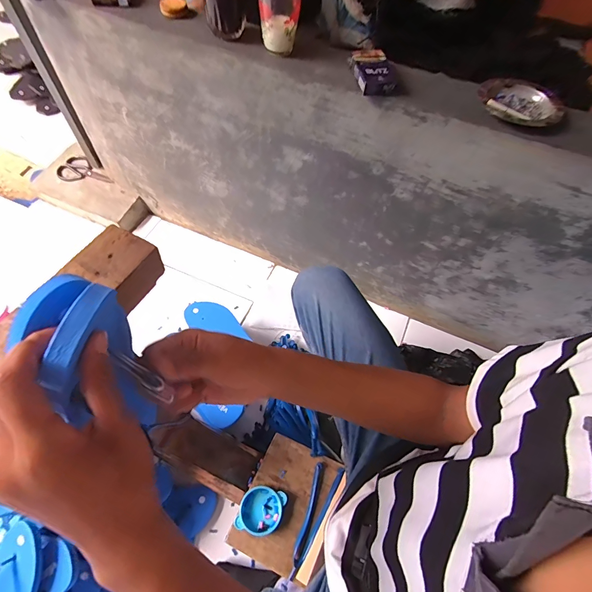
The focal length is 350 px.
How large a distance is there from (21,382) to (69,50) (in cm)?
81.2

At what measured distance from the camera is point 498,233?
0.61m

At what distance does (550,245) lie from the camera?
1.926 feet

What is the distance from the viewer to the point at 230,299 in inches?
36.46

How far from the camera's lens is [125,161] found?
915 millimetres

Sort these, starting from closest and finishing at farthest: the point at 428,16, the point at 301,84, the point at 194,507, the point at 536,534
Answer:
the point at 536,534 → the point at 301,84 → the point at 194,507 → the point at 428,16

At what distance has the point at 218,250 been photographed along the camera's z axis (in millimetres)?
1007

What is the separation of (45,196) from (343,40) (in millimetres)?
1318

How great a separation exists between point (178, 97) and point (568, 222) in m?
0.73

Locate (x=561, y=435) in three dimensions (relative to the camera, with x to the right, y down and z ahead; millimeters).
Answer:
(172, 90, 223)

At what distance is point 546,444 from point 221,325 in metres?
0.64

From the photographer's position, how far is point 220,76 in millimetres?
599

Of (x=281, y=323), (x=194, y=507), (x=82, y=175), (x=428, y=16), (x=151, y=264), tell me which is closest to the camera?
(x=151, y=264)

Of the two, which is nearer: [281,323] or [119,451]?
[119,451]

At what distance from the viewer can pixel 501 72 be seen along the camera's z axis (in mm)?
1490

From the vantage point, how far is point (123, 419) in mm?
215

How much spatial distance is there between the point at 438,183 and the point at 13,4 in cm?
88.6

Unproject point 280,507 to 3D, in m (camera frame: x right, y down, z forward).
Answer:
(-0.027, 0.366, 0.598)

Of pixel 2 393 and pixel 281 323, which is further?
pixel 281 323

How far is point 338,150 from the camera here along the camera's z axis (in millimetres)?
618

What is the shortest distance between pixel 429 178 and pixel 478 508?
499 mm

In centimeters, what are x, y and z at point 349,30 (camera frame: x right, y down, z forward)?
(22.2, -110.0, 142.8)

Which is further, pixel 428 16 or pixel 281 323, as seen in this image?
pixel 428 16
